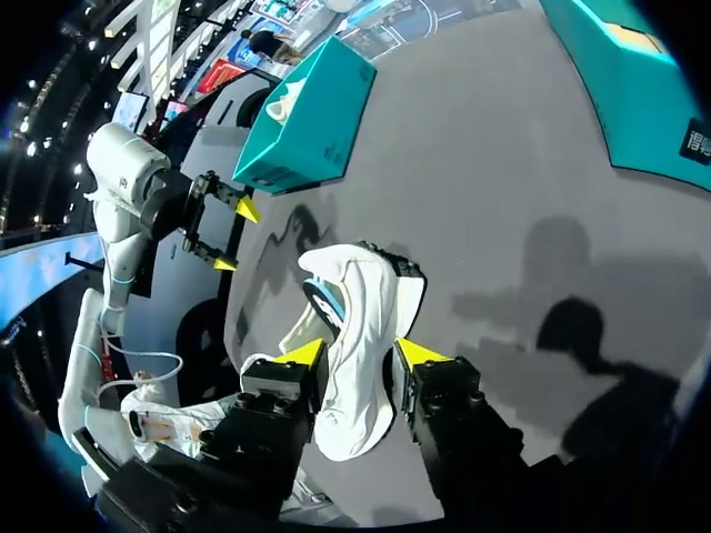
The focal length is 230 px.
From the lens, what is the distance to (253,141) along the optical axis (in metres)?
0.588

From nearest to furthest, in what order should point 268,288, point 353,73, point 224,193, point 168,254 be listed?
1. point 224,193
2. point 353,73
3. point 268,288
4. point 168,254

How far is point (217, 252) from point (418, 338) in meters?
0.313

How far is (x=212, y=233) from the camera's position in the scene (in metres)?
2.088

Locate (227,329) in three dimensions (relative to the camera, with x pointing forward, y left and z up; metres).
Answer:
(0.831, 0.553, -0.303)

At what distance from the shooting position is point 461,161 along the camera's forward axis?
0.803 ft

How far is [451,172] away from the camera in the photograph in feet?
0.829

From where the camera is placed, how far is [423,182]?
0.922 ft

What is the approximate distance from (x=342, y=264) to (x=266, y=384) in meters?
0.148

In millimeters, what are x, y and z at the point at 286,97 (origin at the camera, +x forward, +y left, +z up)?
(470, 186, 397)

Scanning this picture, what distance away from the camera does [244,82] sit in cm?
193.6

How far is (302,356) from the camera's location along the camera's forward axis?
9.3cm

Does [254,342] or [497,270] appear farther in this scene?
[254,342]

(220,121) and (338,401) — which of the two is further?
(220,121)

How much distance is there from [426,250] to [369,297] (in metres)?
0.093

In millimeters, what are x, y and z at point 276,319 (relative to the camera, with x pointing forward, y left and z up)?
(498, 192, -143)

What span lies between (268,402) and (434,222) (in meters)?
0.244

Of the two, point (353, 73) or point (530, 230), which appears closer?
point (530, 230)

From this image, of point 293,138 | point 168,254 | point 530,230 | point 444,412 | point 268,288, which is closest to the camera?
point 444,412

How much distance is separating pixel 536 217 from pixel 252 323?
679 mm

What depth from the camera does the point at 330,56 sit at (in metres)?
0.337

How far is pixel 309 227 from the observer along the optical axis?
1.522ft

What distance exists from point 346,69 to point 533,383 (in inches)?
22.48
